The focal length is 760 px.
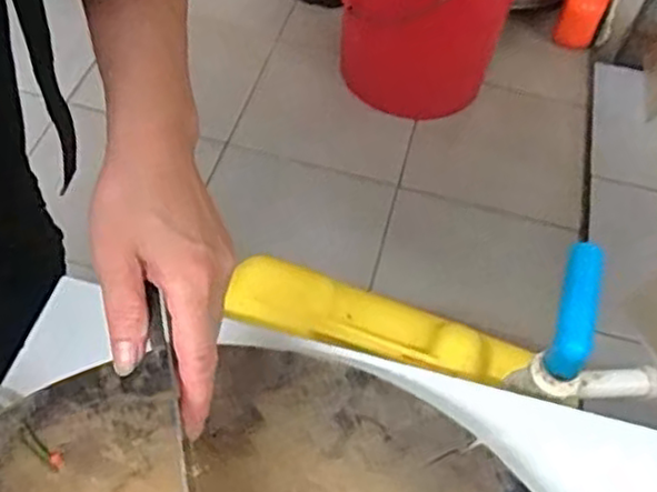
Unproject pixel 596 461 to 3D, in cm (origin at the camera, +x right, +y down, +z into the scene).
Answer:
(18.2, 14.6, 54.0)

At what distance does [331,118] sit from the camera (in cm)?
145.4

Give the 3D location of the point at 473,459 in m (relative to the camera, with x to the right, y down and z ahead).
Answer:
(0.082, 0.120, 0.446)

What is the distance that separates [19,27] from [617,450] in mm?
524

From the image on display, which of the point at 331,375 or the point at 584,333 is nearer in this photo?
the point at 331,375

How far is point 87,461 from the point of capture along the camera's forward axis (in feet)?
1.407

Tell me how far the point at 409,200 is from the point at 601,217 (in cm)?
39.4

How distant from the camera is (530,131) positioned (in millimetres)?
1466

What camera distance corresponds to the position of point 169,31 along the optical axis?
399mm

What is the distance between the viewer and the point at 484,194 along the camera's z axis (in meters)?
1.357

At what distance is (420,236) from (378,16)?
0.364 meters

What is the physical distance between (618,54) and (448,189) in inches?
18.97

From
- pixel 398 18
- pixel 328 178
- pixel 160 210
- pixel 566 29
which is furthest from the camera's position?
pixel 566 29

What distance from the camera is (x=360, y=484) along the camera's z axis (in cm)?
43.2

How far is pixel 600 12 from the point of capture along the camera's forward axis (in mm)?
1529

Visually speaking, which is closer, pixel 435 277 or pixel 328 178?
pixel 435 277

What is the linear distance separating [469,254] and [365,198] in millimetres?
218

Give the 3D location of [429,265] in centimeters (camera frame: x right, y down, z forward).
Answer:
(16.1, 3.0, 123.2)

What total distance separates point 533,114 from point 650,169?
23.6 centimetres

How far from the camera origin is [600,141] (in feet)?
4.969

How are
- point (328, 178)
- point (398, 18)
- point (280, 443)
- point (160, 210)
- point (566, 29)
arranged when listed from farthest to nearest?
point (566, 29) → point (328, 178) → point (398, 18) → point (280, 443) → point (160, 210)

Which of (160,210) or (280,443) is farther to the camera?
(280,443)

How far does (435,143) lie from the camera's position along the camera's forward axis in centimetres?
143.7
